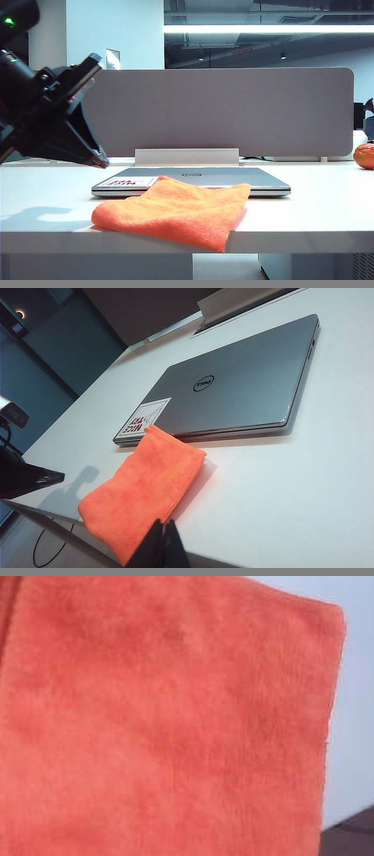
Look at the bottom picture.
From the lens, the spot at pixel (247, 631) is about 23.3 cm away.
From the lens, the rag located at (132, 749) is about 19.2 cm away.
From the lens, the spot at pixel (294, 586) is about 28.8 cm away.
